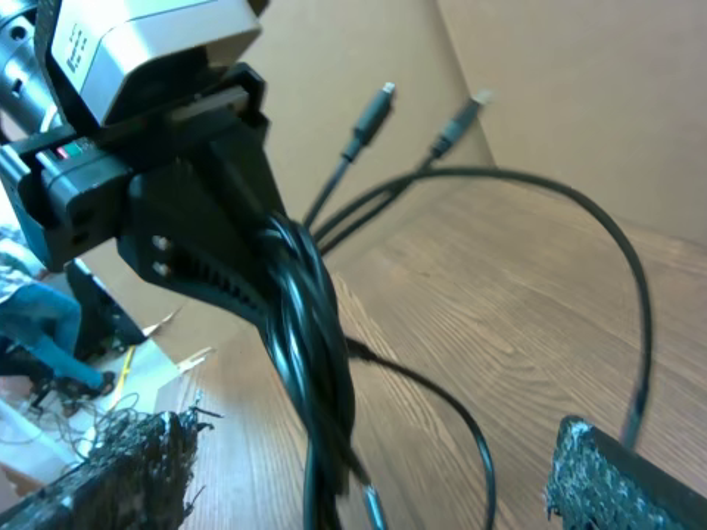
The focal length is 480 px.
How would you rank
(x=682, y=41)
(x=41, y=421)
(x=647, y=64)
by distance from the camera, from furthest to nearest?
(x=41, y=421) → (x=647, y=64) → (x=682, y=41)

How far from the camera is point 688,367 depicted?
1.457ft

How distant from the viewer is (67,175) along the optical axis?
152mm

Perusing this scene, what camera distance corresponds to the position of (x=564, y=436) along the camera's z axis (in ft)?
0.288

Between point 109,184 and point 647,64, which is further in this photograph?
point 647,64

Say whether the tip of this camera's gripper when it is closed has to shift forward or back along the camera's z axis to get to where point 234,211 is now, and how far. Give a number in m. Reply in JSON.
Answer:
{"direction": "forward", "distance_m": 0.082}

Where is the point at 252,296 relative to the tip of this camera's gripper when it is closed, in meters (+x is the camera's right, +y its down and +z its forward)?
(-0.042, -0.023, 0.085)

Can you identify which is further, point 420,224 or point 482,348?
point 420,224

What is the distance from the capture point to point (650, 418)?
42.4 centimetres

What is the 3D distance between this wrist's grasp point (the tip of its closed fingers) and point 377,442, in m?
0.508

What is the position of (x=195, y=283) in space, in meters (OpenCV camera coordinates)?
(-0.064, 0.007, 0.197)

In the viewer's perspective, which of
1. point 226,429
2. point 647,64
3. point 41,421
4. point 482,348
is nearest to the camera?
point 647,64

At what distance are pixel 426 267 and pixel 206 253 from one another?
0.689m

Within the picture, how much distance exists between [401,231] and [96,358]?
328.8cm

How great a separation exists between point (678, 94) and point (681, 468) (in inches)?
14.32

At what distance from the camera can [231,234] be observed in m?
0.173

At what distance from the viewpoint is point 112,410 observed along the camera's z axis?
3009 millimetres

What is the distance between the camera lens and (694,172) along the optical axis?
0.508 meters

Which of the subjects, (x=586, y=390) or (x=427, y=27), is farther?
(x=427, y=27)

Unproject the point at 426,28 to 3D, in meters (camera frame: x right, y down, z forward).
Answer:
(0.138, -0.444, 0.886)

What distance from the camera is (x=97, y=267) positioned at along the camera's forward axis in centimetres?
85.8

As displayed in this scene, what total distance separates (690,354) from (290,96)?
0.727 meters

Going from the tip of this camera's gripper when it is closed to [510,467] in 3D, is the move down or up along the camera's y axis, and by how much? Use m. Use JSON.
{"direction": "down", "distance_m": 0.163}

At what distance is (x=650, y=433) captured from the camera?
415 mm

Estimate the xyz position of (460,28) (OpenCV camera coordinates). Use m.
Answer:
(0.183, -0.403, 0.800)

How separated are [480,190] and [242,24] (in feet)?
2.916

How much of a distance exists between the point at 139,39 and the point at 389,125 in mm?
854
